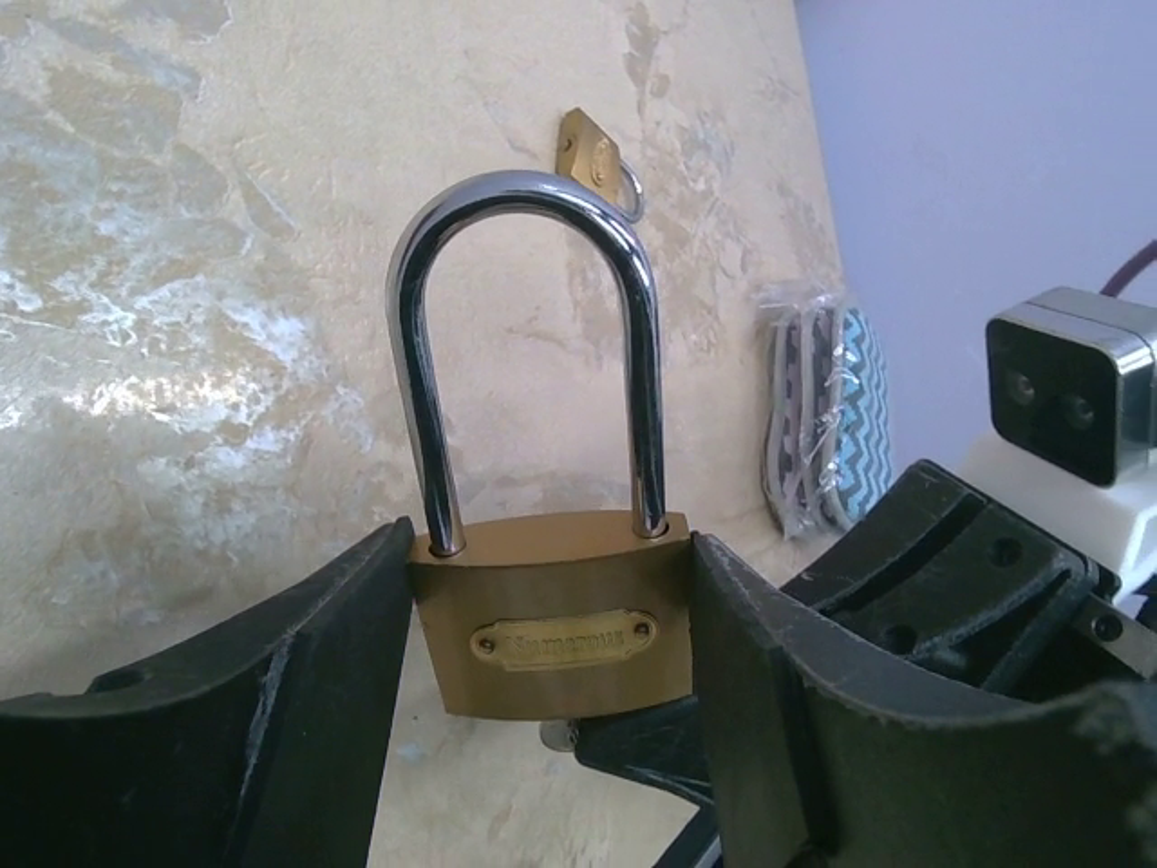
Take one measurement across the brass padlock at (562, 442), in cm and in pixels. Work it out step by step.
True size ≈ 4.4 cm
Edge pixels: (415, 455), (660, 434)
Apparent size = √((660 − 415)² + (455 − 434)²) = 246 px
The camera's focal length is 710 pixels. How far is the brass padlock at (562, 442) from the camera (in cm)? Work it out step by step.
Depth = focal length × true size / apparent size = 710 × 4.4 / 246 = 12.7 cm
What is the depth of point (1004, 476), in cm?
20.2
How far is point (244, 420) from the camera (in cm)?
18.8
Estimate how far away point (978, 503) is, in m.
0.18
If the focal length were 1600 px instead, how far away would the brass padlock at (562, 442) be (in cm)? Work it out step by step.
Depth = focal length × true size / apparent size = 1600 × 4.4 / 246 = 28.6 cm
